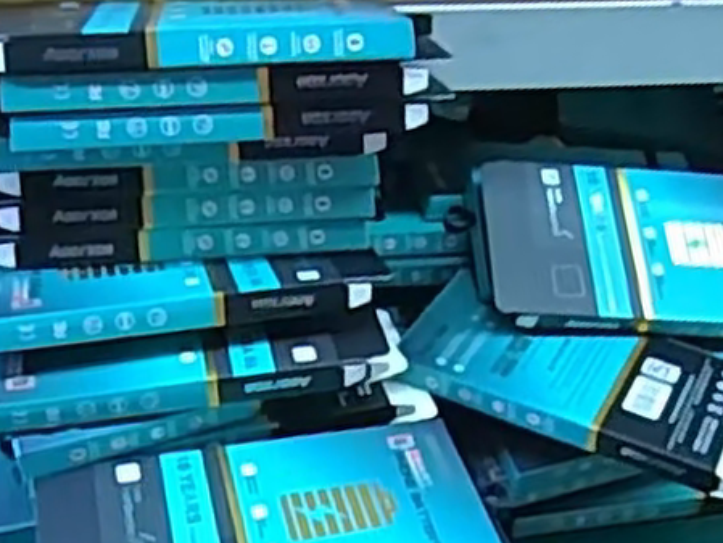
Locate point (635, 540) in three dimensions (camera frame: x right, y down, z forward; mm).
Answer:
(125, 122, 517)

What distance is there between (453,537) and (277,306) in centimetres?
10.2

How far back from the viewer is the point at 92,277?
16.55 inches

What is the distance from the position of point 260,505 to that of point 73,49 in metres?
0.169

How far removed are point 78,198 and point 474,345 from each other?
0.565 feet

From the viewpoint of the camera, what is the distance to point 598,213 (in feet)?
1.626

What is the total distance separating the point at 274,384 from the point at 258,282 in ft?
0.124

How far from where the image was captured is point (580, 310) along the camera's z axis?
472 mm

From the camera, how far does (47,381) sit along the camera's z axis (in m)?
0.399

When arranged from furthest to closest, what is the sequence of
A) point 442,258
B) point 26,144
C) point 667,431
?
point 442,258 → point 667,431 → point 26,144

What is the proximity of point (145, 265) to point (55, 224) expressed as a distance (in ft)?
0.123

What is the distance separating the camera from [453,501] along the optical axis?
404mm

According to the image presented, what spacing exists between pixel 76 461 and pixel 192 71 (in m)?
0.146

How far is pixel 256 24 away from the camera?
37.0 centimetres

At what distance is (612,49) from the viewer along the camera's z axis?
1.223 metres

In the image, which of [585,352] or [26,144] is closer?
[26,144]

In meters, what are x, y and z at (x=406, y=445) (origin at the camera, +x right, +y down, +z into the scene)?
(0.017, 0.066, 0.426)

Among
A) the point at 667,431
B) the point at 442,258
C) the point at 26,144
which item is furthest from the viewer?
the point at 442,258

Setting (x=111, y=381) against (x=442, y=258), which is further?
(x=442, y=258)

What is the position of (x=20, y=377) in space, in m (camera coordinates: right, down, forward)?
(-0.121, 0.038, 0.397)

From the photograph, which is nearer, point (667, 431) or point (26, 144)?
point (26, 144)

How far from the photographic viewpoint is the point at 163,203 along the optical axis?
0.425 meters

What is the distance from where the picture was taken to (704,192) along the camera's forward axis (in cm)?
51.4
